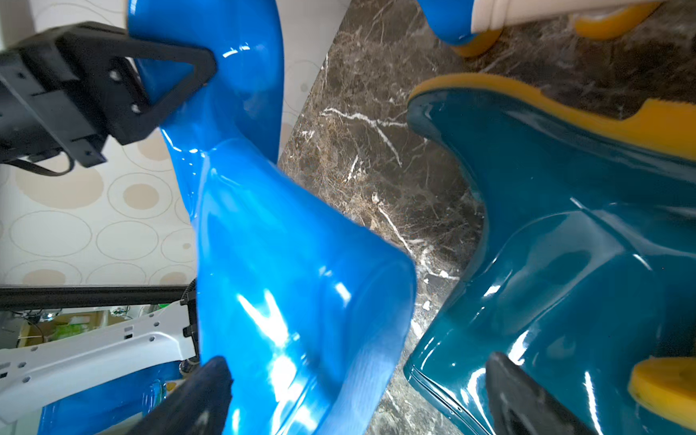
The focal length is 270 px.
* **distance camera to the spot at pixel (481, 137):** 207mm
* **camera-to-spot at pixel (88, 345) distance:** 336mm
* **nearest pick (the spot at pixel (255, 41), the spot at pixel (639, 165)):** the spot at pixel (639, 165)
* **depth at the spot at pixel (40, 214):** 502mm
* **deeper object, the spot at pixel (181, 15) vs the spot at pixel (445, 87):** the spot at pixel (445, 87)
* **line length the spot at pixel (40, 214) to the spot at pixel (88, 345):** 327mm
